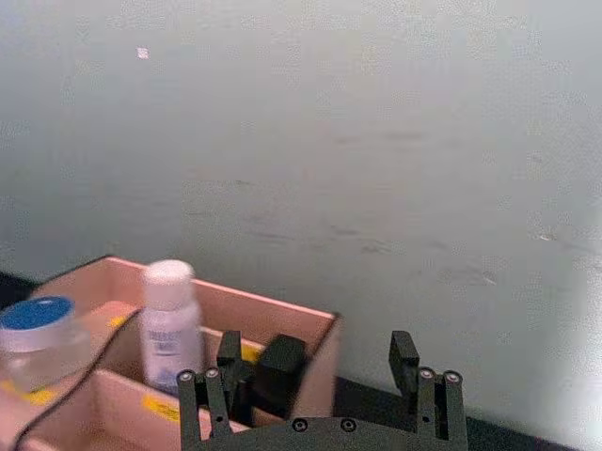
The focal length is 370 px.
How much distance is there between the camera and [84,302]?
0.40 m

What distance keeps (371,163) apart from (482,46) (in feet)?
0.45

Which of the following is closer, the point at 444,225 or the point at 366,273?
the point at 444,225

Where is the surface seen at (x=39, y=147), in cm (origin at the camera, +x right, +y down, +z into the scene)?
(-38.3, -11.5, 54.1)

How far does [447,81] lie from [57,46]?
47.7 cm

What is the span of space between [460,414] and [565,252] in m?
0.29

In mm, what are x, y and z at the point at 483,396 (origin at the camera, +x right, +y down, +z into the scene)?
(202, 187, 400)

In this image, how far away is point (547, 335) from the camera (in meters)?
0.36

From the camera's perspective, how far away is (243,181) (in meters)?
0.43

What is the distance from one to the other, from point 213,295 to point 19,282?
472 millimetres

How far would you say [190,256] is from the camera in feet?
1.62

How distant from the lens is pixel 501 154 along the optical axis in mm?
331

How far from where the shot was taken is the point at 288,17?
1.183ft

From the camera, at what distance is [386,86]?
34.8cm

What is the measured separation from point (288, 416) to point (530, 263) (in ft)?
0.88

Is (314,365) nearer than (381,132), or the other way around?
(314,365)

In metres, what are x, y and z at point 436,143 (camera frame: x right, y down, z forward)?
(0.130, -0.078, 0.347)

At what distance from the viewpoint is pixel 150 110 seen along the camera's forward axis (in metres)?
0.45

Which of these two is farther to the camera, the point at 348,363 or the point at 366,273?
the point at 348,363

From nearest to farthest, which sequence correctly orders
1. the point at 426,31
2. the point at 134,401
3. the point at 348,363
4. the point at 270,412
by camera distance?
the point at 270,412, the point at 134,401, the point at 426,31, the point at 348,363

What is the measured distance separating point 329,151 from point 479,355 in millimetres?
268

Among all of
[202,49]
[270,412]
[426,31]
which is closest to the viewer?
[270,412]

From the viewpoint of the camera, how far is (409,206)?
14.69 inches
